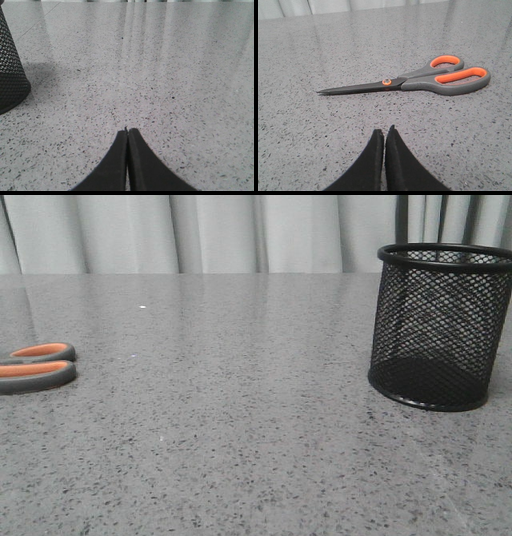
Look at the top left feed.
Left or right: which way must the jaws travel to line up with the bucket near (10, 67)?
left
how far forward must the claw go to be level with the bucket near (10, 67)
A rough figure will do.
0.09 m
